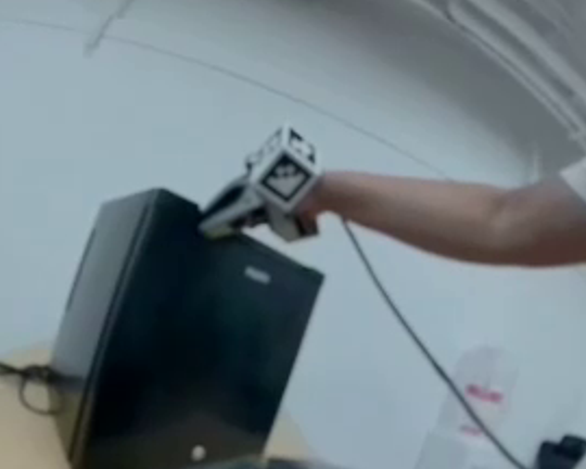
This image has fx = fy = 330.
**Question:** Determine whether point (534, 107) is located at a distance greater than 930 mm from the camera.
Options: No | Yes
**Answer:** Yes

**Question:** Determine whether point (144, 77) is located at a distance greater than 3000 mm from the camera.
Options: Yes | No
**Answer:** No

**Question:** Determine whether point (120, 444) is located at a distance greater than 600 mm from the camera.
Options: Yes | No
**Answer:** No

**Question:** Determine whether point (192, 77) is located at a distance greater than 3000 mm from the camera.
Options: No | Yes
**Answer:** No

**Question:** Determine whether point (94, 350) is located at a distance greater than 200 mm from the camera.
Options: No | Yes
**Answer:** Yes

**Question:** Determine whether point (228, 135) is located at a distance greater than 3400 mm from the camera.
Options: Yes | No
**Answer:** No

